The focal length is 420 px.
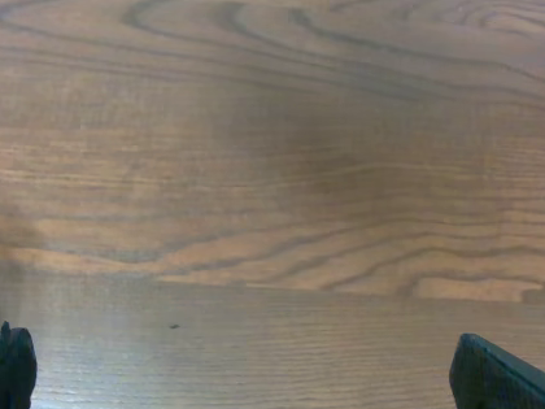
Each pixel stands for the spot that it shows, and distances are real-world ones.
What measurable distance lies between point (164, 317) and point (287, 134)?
199 mm

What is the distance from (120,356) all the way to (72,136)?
19.8cm

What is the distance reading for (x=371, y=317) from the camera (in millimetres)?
363

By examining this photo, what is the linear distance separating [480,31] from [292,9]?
0.664ft

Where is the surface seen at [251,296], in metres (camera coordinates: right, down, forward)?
(-0.019, 0.078, 0.355)

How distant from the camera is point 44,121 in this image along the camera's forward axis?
1.221 ft

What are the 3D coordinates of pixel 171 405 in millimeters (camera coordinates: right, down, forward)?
(-79, 158, 323)

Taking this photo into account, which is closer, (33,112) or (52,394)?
(52,394)

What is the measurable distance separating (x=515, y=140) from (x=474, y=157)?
0.165ft

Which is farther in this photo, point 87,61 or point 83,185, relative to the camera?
point 87,61

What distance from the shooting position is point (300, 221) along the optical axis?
0.379 metres

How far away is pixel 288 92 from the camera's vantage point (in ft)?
1.356

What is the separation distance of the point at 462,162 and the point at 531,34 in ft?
0.591

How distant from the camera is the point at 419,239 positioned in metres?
0.389

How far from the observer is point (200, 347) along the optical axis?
0.338m

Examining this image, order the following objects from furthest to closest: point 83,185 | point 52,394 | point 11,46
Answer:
point 11,46, point 83,185, point 52,394

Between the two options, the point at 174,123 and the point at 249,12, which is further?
the point at 249,12

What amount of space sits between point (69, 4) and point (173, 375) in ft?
1.207

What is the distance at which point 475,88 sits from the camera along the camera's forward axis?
44.2 cm

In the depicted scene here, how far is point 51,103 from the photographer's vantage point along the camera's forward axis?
1.239ft

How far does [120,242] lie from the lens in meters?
0.352

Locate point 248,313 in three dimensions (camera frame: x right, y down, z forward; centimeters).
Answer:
(-2.0, 9.1, 35.0)

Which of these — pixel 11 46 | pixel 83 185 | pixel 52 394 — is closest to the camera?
pixel 52 394
